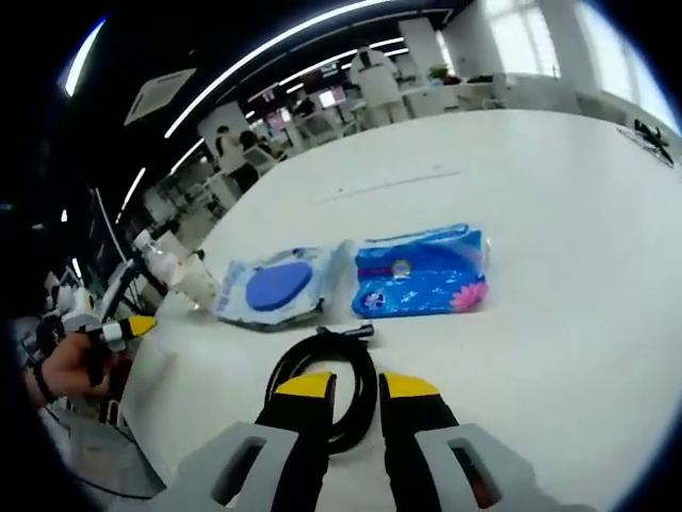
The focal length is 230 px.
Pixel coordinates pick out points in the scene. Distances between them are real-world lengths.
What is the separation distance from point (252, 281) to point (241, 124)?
496.4cm

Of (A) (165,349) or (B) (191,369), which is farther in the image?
(A) (165,349)

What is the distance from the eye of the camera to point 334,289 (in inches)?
9.98

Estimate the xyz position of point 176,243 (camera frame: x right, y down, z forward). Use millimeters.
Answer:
(-1503, -196, 1513)

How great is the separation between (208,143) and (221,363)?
5.267 meters

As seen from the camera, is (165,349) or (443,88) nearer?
(165,349)

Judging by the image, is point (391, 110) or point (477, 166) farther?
point (391, 110)

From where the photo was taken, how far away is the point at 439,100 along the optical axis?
218.2cm

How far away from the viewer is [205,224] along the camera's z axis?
362.6 centimetres

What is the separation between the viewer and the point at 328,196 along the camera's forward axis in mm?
449

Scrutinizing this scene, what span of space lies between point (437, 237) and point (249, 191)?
0.834 m

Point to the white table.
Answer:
[553, 225]

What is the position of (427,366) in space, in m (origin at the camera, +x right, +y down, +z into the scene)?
(0.060, 0.077, 0.156)

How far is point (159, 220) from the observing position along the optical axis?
141.89 inches

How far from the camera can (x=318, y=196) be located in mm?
471

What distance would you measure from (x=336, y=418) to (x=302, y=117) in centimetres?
275.3

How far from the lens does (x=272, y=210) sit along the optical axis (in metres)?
0.531

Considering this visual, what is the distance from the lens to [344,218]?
36.1 centimetres

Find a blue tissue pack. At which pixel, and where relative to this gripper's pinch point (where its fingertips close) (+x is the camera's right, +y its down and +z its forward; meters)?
(419, 273), offset (0.056, -0.048, 0.086)

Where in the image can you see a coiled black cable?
[366,386]

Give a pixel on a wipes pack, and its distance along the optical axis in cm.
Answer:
[272, 286], 28.3 cm
